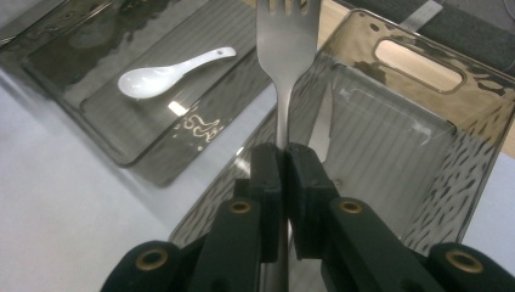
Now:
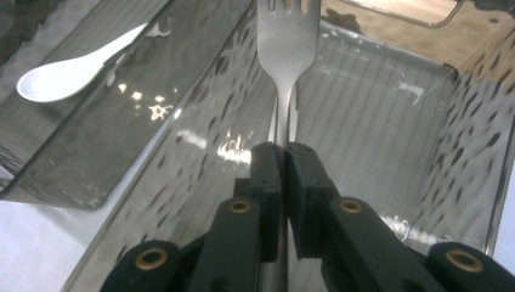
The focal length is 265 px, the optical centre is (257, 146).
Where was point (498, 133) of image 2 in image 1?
[473, 180]
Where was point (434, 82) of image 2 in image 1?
[438, 132]
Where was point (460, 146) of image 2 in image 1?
[449, 185]
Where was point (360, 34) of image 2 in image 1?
[385, 86]
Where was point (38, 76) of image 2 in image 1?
[133, 75]
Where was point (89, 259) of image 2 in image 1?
[187, 218]
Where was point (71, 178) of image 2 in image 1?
[162, 160]
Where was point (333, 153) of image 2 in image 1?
[352, 175]
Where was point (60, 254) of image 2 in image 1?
[132, 216]
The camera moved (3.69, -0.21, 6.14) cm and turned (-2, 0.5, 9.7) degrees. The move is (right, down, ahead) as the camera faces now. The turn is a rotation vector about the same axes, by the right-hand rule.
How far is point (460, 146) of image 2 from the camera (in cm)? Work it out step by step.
In image 1: (449, 185)
Lens distortion: small
Without the rotation = (449, 185) rotated by (2, -0.5, -9.7) degrees = (448, 143)
Parallax in x = 448 − 460 = -12 px
Pixels from centre = 448 − 257 = 191 px
Depth = (focal length × move right − pixels from centre × move ahead) / parallax = (265 × 3.69 − 191 × 6.14) / (-12) = (977.85 − 1172.74) / (-12) = -194.89 / (-12) = 16.2 cm
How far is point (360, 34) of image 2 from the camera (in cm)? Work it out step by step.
In image 1: (385, 86)
Lens distortion: small
Without the rotation = (385, 86) rotated by (2, -0.5, -9.7) degrees = (371, 56)
Parallax in y = 56 − 34 = 22 px
Pixels from centre = 56 − 146 = -90 px
Depth = (focal length × move down − pixels from centre × move ahead) / parallax = (265 × (-0.21) − (-90) × 6.14) / 22 = (-55.65 − (-552.6)) / 22 = 496.95 / 22 = 22.6 cm
